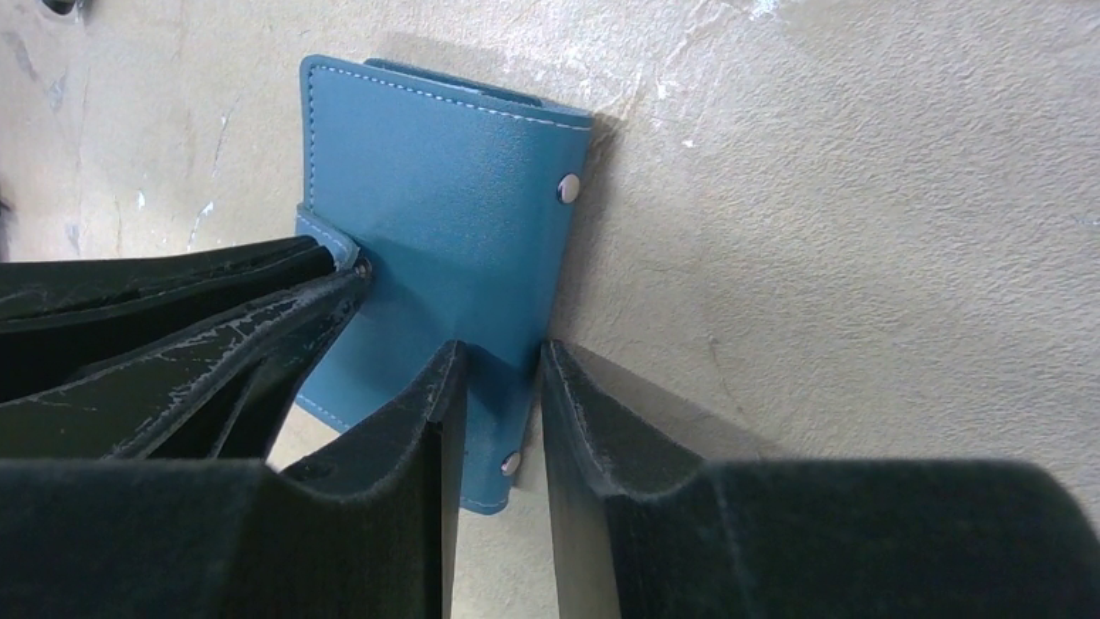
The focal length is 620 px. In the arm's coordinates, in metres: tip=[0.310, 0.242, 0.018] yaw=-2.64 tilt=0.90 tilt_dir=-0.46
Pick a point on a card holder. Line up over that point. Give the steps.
Card holder: pixel (442, 154)
Going straight down, the gripper lands at: (503, 351)
Error right in the picture ≈ -0.012 m
Error up in the picture ≈ 0.047 m
Picture right, in the arm's axes = (cos(yaw), sin(yaw)) = (cos(-2.64), sin(-2.64)) = (-0.877, -0.481)
Picture up, in the arm's axes = (-sin(yaw), cos(yaw)) = (0.481, -0.877)
Move = error right × picture right + error up × picture up = -0.012 × (-0.877, -0.481) + 0.047 × (0.481, -0.877) = (0.033, -0.035) m
Goal = tip + move = (0.310, 0.242) + (0.033, -0.035) = (0.343, 0.207) m
Distance to move = √(0.033² + (-0.035)²) = 0.048 m
Lined up already (within 0.02 m)? 0.048 ≥ 0.02, so no
